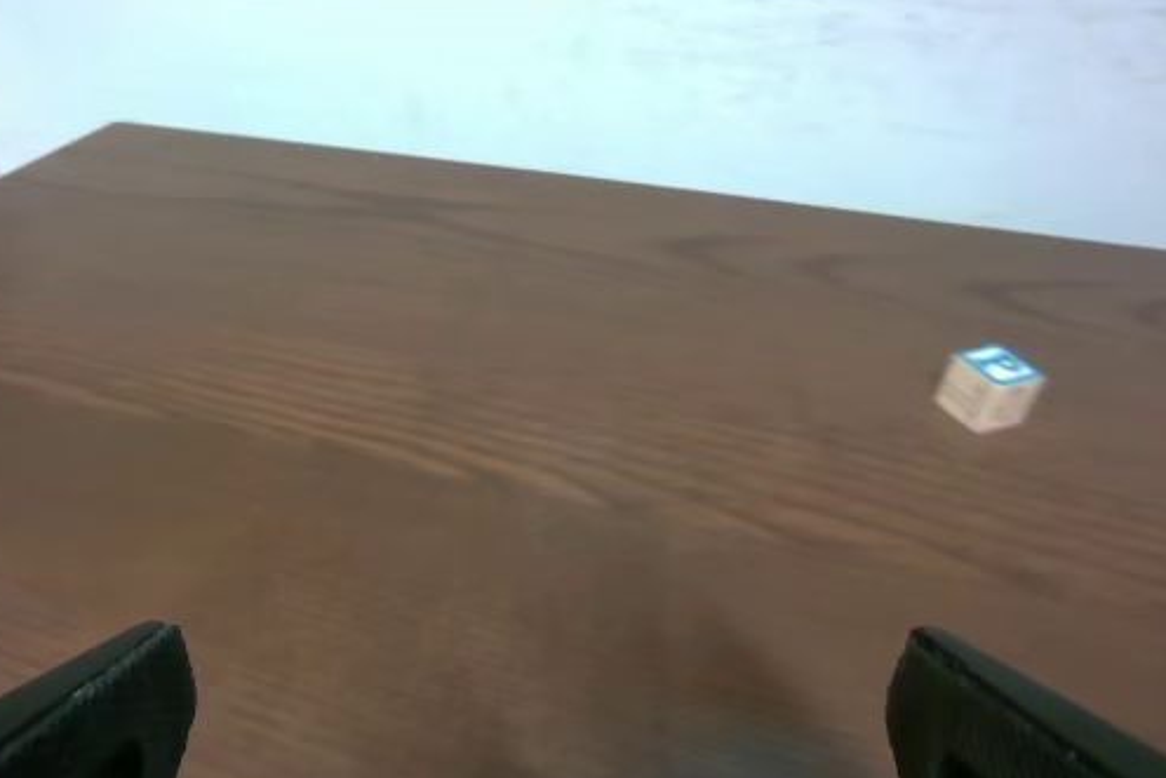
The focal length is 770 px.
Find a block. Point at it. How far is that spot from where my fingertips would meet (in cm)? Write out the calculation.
Where the fingertips would meet: at (527, 666), depth: about 9.5 cm
Block: at (990, 381), depth: about 36.0 cm
Forward = object depth - fingertip depth = 36.0 - 9.5 = 26.5 cm
Right of the fingertips: about 21.7 cm
Down from the fingertips: about -4.0 cm
Straight-line distance = sqrt(forward^2 + right^2 + down^2) = sqrt(26.5^2 + 21.7^2 + (-4.0)^2) = 34.5 cm
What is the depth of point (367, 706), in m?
0.256
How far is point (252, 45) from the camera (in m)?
0.660
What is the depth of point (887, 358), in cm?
42.2
